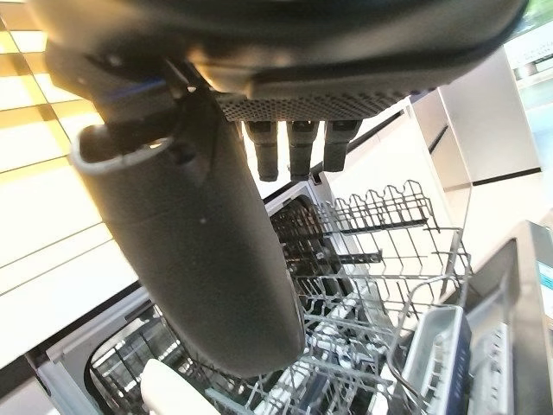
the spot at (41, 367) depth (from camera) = 25.8 cm
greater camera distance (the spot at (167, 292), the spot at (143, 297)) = the spot at (143, 297)
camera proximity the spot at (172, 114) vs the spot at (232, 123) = the spot at (172, 114)
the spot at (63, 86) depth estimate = 4.5 cm
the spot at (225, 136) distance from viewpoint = 6.2 cm
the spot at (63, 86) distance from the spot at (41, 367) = 33.7 cm
